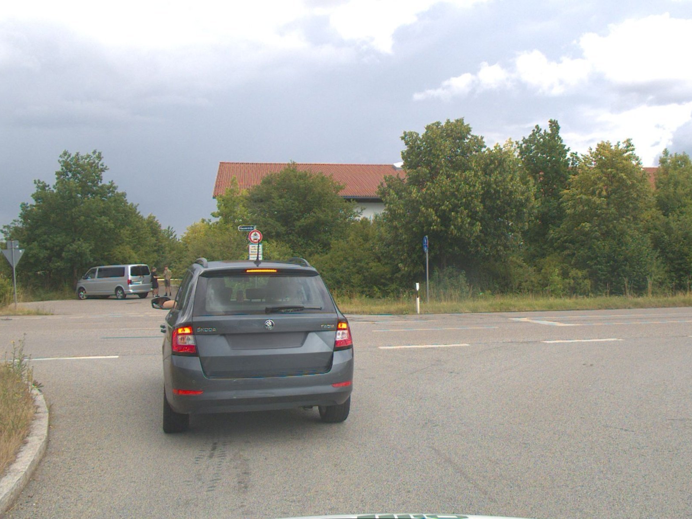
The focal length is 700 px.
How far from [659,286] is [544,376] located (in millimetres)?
20951

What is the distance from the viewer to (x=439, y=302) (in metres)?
26.4

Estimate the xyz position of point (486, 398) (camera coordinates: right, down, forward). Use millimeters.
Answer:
(1518, 1432, 7499)

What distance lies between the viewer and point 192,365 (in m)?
5.49

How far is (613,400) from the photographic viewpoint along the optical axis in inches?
286

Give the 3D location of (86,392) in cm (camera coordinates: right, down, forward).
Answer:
(-296, 145, 814)

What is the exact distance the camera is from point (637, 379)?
8.47m

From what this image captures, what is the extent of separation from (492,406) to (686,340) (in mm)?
6809

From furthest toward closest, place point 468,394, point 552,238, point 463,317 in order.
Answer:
point 552,238 > point 463,317 > point 468,394

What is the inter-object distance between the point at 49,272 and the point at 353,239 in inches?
893

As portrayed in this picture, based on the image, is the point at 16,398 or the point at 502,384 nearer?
the point at 16,398

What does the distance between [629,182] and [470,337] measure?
23.3 m

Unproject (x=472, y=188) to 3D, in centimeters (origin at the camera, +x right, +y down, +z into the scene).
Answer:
(564, -300, 3080)

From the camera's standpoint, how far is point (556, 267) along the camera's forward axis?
34.4m

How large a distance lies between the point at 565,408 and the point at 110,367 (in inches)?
250

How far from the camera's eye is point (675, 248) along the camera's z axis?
3295 cm

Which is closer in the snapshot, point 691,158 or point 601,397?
point 601,397

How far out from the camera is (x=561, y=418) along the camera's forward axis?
6.50 m

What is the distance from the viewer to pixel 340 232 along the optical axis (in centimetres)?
4035

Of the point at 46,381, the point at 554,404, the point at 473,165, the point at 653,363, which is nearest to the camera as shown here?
the point at 554,404

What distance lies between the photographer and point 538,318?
19.4 meters

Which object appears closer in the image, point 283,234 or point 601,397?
point 601,397

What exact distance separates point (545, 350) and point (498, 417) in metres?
4.86
